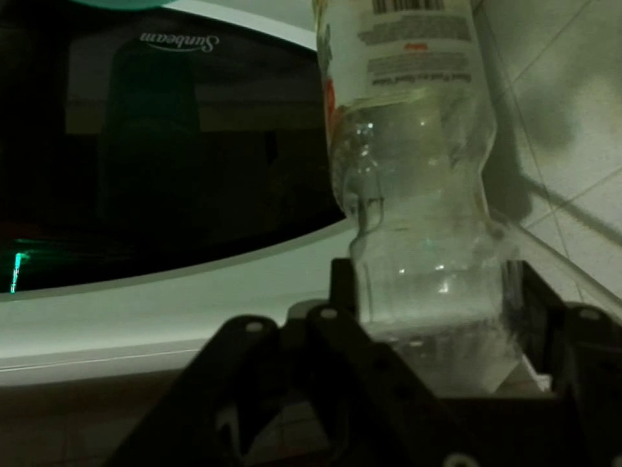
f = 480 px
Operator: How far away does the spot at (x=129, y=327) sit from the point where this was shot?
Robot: 8.9 inches.
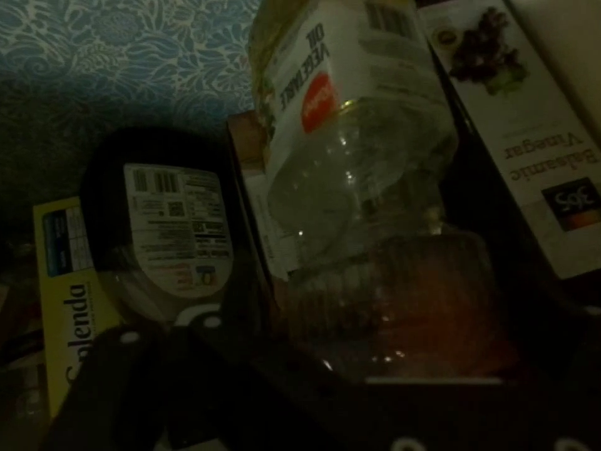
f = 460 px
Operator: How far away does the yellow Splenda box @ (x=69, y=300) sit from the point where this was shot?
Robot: 11.7 inches.
